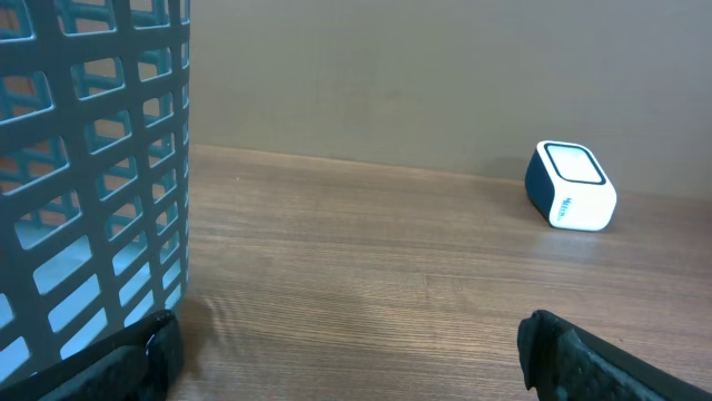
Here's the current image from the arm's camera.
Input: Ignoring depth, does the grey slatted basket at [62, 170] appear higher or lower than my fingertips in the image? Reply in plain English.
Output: The grey slatted basket at [62, 170] is higher in the image.
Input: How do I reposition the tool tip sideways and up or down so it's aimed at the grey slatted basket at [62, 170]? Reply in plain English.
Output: 110 mm left and 23 mm up should do it.
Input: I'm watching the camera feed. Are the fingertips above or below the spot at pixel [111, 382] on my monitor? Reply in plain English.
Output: The fingertips appear above the spot at pixel [111, 382] in the 2D image.
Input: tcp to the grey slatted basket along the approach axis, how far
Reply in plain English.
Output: Estimated 55 mm.
